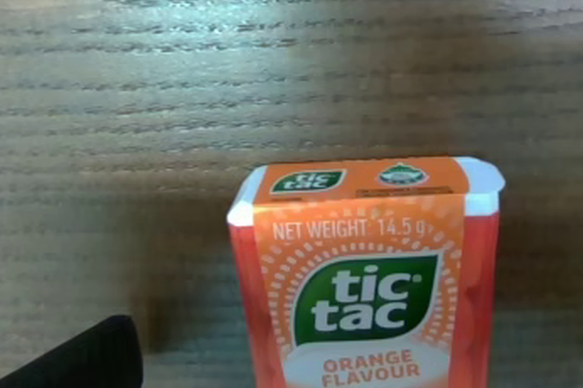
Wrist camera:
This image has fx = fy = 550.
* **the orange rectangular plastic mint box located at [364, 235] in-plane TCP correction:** 0.1 inches right / 1.2 inches up
